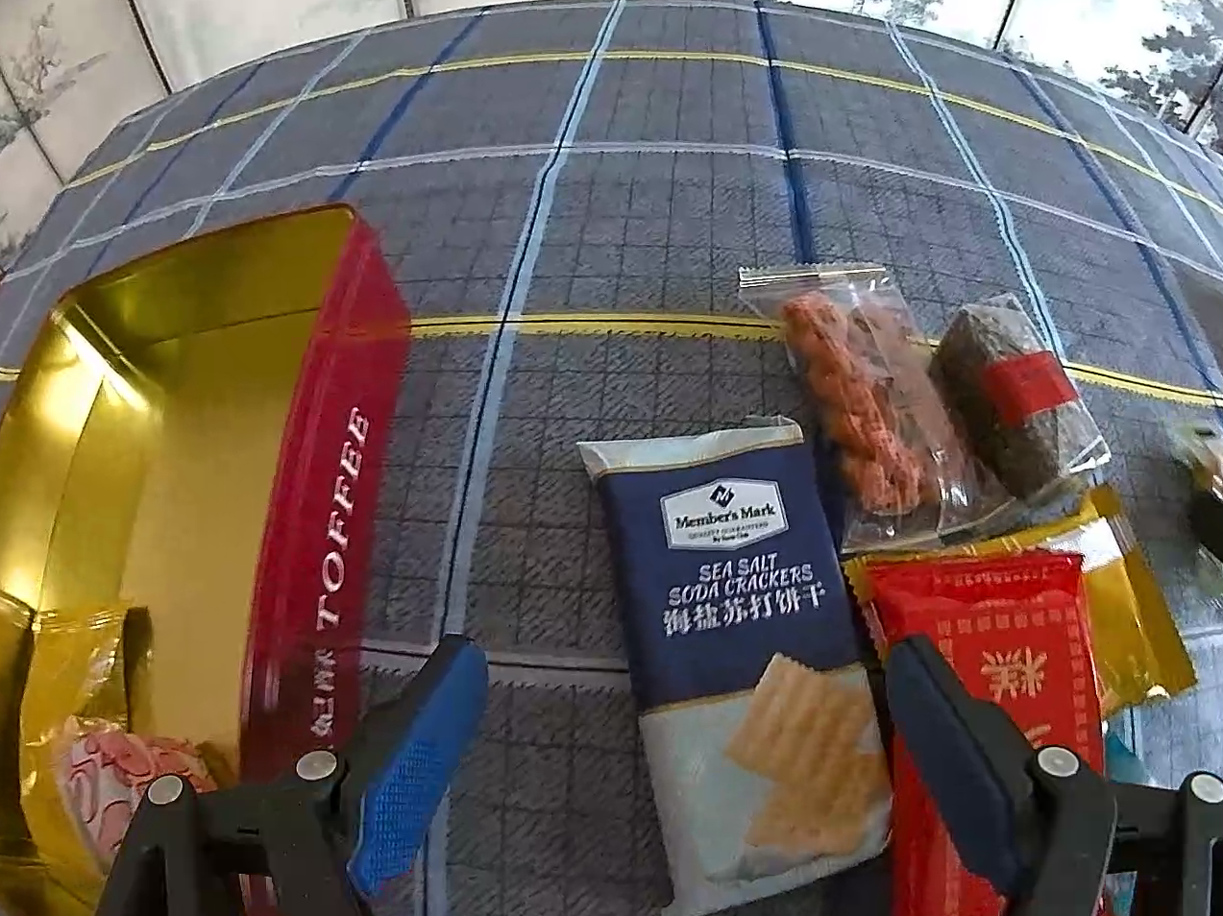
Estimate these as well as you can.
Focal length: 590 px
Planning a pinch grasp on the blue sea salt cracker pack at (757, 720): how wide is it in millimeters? 53
